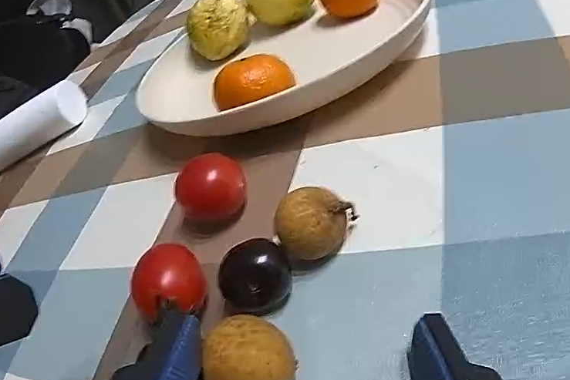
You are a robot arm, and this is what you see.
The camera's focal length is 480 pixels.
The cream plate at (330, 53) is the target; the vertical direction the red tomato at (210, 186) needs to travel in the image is up.
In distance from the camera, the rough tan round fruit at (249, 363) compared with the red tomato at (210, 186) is closer.
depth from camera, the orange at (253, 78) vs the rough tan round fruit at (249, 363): farther
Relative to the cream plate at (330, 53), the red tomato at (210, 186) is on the left in the image.
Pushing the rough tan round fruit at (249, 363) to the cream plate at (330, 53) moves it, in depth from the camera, farther
